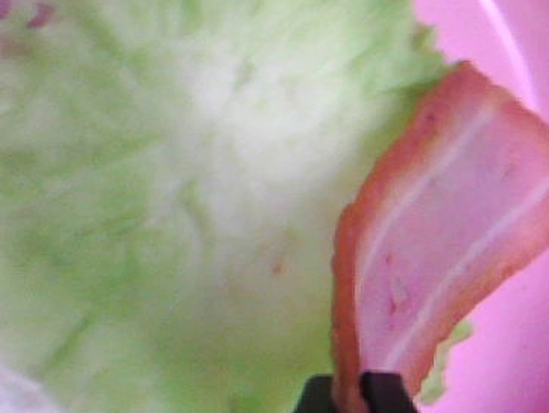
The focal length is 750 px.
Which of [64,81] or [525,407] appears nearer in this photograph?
[64,81]

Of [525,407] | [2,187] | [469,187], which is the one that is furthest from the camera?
[525,407]

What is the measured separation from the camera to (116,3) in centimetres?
15.1

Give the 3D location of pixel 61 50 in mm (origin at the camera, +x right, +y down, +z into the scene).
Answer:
(-40, -29, 148)

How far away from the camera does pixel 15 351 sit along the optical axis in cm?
14.4

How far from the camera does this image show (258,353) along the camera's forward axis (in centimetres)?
15.5

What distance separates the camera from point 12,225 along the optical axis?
0.476 feet

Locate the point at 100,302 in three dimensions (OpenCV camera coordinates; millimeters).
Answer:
(-33, 19, 147)

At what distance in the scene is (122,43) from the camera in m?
0.151

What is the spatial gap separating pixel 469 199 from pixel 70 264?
0.280 feet

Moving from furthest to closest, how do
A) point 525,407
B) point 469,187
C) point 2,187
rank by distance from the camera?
point 525,407, point 469,187, point 2,187

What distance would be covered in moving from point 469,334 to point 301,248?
6.1 cm

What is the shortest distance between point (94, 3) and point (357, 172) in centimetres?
6.2

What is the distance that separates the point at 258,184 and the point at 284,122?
15 mm

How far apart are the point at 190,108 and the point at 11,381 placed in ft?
0.204

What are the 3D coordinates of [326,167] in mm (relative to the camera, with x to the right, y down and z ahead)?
(11, -8, 161)

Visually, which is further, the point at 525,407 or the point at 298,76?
the point at 525,407

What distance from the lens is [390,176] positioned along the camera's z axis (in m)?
0.160

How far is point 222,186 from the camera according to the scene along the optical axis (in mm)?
155

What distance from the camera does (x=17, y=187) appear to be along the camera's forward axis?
5.73 inches

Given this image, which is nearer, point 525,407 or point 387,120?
point 387,120

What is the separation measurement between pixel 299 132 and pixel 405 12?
0.039 metres

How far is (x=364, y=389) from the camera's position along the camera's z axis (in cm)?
10.8
